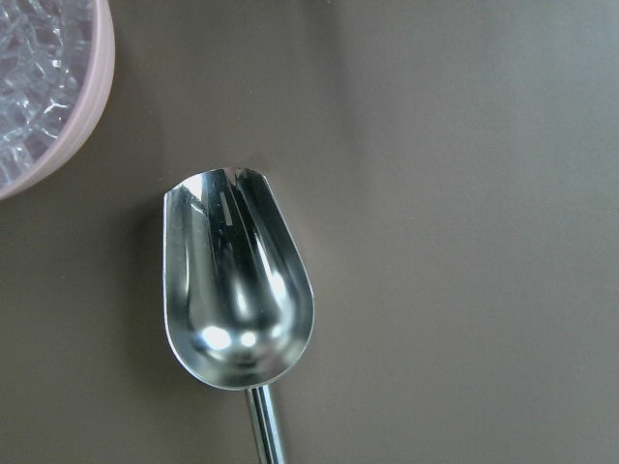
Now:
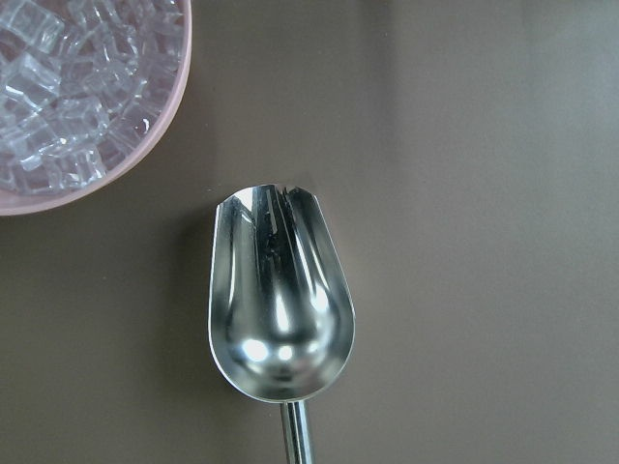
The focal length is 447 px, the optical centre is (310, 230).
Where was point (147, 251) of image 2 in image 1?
[102, 247]
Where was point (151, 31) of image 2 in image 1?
[72, 19]
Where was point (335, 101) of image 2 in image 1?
[281, 77]
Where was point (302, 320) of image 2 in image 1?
[263, 305]
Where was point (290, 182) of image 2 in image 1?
[243, 164]
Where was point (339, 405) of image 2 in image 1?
[312, 387]
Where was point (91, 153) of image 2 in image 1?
[19, 149]
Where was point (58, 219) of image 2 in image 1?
[10, 221]
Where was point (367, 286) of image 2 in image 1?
[330, 265]
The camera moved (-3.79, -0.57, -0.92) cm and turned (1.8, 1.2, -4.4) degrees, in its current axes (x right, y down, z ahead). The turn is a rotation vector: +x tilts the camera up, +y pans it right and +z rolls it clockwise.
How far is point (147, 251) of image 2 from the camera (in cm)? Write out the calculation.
Match in image 1: (102, 247)
Lens distortion: small
With the camera's turn undone = (102, 247) rotated by (-1.8, -1.2, 4.4) degrees = (89, 245)
Disparity in x = 89 - 147 = -58 px
Pixels from centre = 89 - 310 = -221 px
Depth = (focal length * move right - pixels from centre * move ahead) / disparity = (447 * (-3.79) - (-221) * (-0.92)) / (-58) = (-1694.13 - 203.32) / (-58) = -1897.45 / (-58) = 32.7 cm
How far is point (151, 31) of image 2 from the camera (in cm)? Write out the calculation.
Match in image 1: (72, 19)
Lens distortion: small
With the camera's turn undone = (72, 19) rotated by (-1.8, -1.2, 4.4) degrees = (80, 16)
Disparity in x = 80 - 151 = -71 px
Pixels from centre = 80 - 310 = -230 px
Depth = (focal length * move right - pixels from centre * move ahead) / disparity = (447 * (-3.79) - (-230) * (-0.92)) / (-71) = (-1694.13 - 211.6) / (-71) = -1905.73 / (-71) = 26.8 cm
